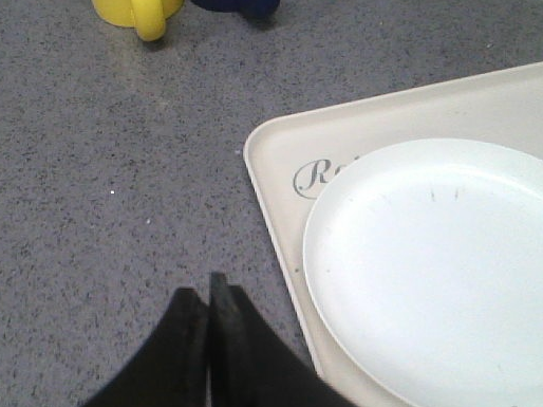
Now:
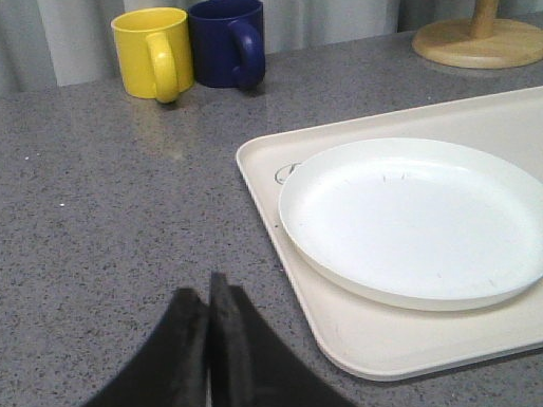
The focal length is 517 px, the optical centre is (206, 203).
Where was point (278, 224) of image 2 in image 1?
[299, 268]
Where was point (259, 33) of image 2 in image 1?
out of view
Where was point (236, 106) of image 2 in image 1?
[240, 47]
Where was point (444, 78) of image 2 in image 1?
[508, 10]
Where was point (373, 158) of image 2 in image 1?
[420, 162]
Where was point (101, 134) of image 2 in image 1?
[69, 92]
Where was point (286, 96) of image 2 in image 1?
[305, 32]
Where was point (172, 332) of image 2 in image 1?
on the gripper
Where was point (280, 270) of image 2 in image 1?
[303, 347]
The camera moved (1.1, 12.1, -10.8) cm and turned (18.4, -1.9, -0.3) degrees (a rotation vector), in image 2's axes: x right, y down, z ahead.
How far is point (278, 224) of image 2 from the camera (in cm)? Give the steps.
Same point in image 1: (299, 268)
Lens distortion: small
Corrected for the turn = (299, 268) rotated by (-18.4, 1.9, 0.3) degrees = (326, 452)
Disparity in y = 452 − 224 = 228 px
Pixels from centre = 452 − 203 = 249 px
Depth = (focal length × move down − pixels from centre × move ahead) ÷ disparity = (517 × 12.1 − 249 × (-10.8)) ÷ 228 = (6255.7 − (-2689.2)) ÷ 228 = 8944.9 ÷ 228 = 39.2 cm
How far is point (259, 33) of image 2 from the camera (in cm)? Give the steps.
Same point in image 1: out of view, so can't triangulate
Estimated depth ≈ 57.9 cm
